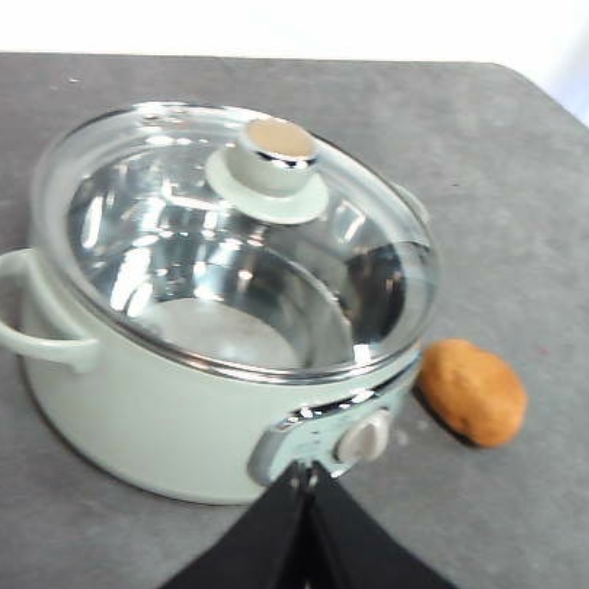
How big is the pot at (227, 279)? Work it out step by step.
Actual size: about 22.5 cm
Opposite edges: (30, 201), (397, 407)
Size in the image = sqrt((397 - 30)^2 + (407 - 201)^2) = 421 px
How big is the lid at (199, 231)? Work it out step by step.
Actual size: about 23.5 cm
Opposite edges: (35, 180), (431, 303)
Size in the image = sqrt((431 - 35)^2 + (303 - 180)^2) = 415 px
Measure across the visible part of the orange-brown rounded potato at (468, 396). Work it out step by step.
Actual size: about 6.5 cm
Opposite edges: (453, 428), (490, 354)
Size in the image = sqrt((490 - 453)^2 + (428 - 354)^2) = 83 px
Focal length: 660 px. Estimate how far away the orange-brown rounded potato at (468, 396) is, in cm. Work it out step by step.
Depth = focal length * actual size / size in the image = 660 * 6.5 / 83 = 51.7 cm
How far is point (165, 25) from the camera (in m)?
0.79
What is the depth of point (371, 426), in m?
0.36
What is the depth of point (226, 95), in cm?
77.8
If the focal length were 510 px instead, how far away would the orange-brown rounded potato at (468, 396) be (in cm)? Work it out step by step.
Depth = focal length * actual size / size in the image = 510 * 6.5 / 83 = 39.9 cm
